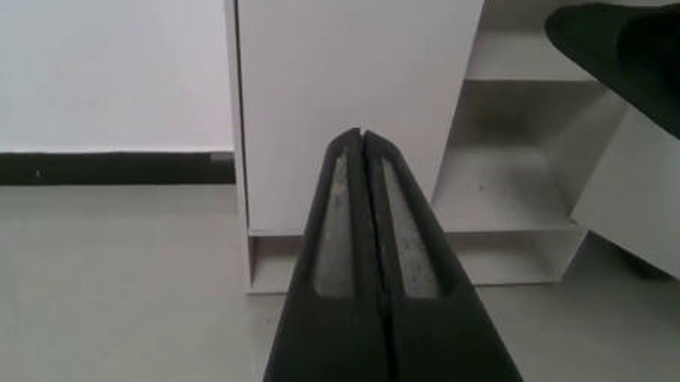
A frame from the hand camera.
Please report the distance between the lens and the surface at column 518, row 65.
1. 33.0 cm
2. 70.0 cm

2

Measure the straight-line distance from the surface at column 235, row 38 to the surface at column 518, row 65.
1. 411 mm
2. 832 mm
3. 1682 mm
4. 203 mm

1

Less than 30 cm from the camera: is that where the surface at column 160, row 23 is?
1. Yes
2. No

2

